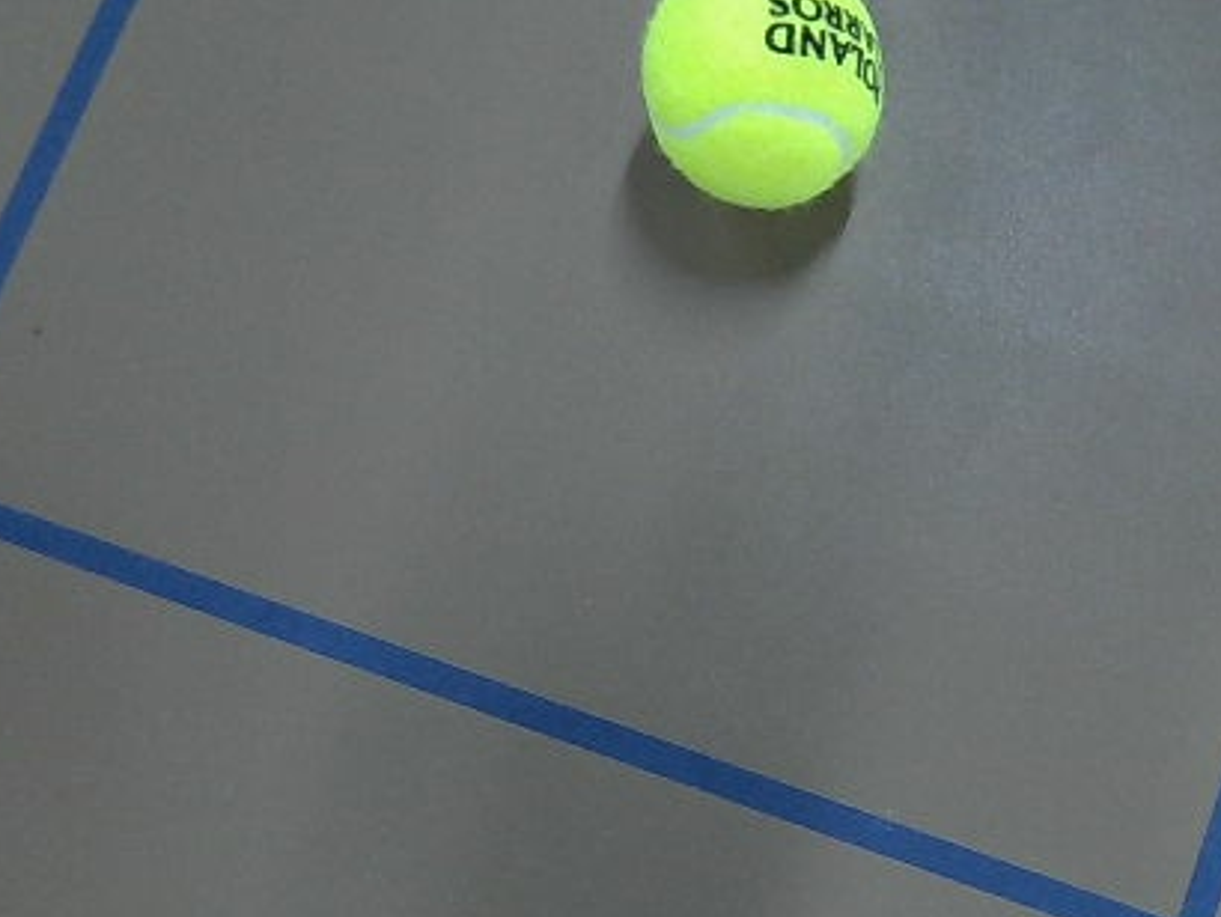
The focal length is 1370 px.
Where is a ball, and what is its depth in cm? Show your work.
Position in the image: (760, 69)
Edge pixels: (641, 78), (882, 78)
Apparent size = 882 - 641 = 241 px
Real size: about 6.5 cm
Depth = focal length * real size / apparent size = 1370 * 6.5 / 241 = 37.0 cm
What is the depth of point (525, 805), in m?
0.396
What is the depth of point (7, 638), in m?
0.399
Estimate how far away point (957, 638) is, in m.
0.404
